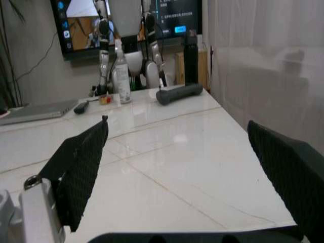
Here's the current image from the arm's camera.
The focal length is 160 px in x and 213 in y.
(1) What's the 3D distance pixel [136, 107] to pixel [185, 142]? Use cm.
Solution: Roughly 33.3 centimeters.
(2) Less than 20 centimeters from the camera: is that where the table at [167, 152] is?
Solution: No.
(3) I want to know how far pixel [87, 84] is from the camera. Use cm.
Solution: It's 249.8 centimeters away.
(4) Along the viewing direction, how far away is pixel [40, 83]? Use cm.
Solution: Approximately 246.6 centimeters.
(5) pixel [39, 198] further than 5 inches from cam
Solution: No.
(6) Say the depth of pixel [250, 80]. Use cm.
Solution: Looks like 132.4 centimeters.
